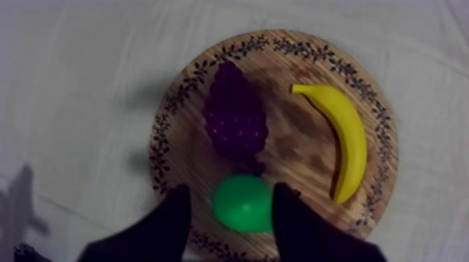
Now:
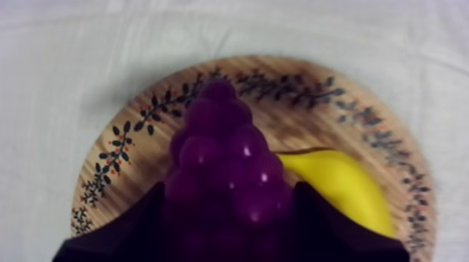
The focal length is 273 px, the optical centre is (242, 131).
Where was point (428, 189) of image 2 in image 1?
[390, 118]
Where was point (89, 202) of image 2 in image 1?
[170, 111]
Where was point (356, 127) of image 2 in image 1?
[341, 74]
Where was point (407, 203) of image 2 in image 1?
[376, 125]
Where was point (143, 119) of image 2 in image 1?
[215, 60]
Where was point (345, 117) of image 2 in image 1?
[334, 68]
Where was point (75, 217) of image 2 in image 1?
[157, 122]
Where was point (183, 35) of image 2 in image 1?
[241, 15]
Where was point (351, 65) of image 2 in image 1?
[340, 40]
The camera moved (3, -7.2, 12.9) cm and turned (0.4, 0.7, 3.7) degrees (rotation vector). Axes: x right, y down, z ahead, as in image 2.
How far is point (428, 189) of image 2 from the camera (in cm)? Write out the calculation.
Same point in image 1: (390, 118)
Lens distortion: too large to triangulate
Depth by eye ≈ 17.7 cm
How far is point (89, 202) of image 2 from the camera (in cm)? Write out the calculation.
Same point in image 1: (170, 111)
Lens distortion: too large to triangulate
Depth by eye ≈ 18.5 cm
